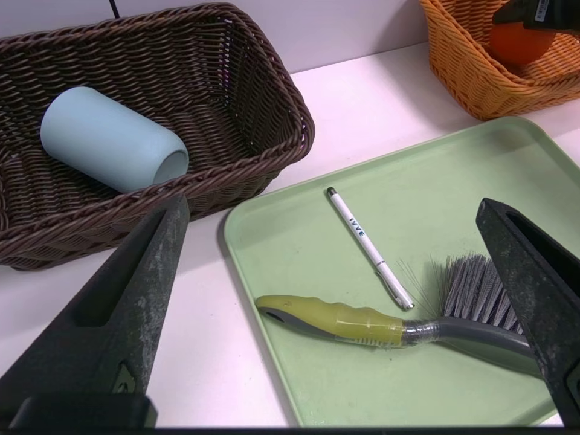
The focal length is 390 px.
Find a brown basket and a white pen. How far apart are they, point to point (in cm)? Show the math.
Brown basket: at (185, 62), depth ≈ 39.1 cm
White pen: at (400, 295), depth ≈ 33.5 cm
Gap across the image ≈ 30.2 cm
Depth gap = 39.1 - 33.5 = 5.6 cm
Total distance = √(gap across the image² + depth gap²) = √(30.2² + 5.6²) = 30.7 cm
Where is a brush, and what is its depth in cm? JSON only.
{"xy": [478, 328], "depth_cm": 29.1}
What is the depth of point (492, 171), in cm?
42.4
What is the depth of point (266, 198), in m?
0.375
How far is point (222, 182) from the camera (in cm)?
27.6
